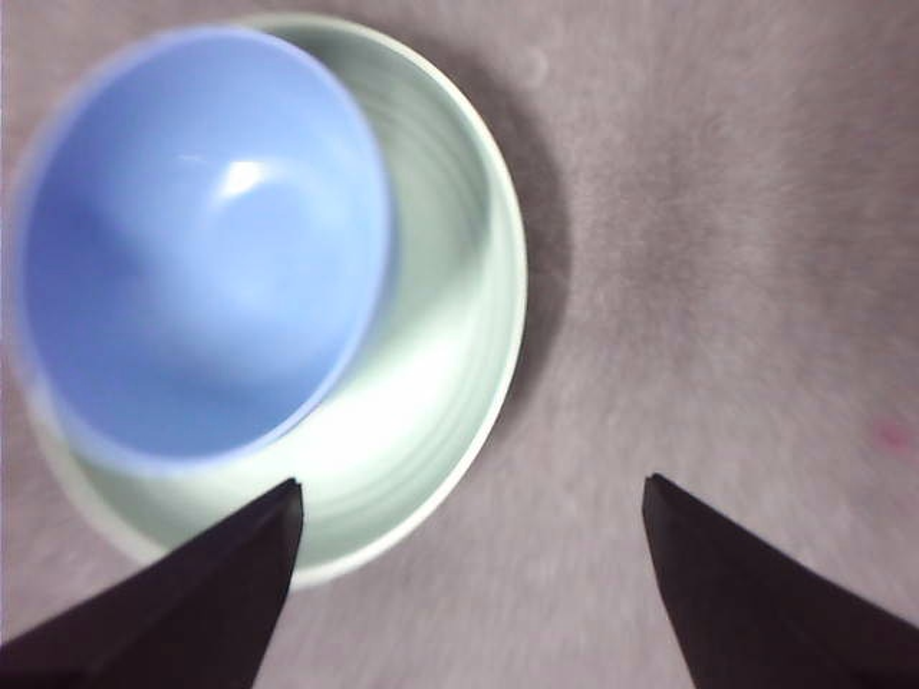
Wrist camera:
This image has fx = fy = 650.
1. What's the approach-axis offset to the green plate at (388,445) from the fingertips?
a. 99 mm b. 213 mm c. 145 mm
a
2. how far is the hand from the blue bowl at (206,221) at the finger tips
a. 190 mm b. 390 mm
a
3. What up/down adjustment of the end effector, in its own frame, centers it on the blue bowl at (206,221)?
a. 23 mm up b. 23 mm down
a
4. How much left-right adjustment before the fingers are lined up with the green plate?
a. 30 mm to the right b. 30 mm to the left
b
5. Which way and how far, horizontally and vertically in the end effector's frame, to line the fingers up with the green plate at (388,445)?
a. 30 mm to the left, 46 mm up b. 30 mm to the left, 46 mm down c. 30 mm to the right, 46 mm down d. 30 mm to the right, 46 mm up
b
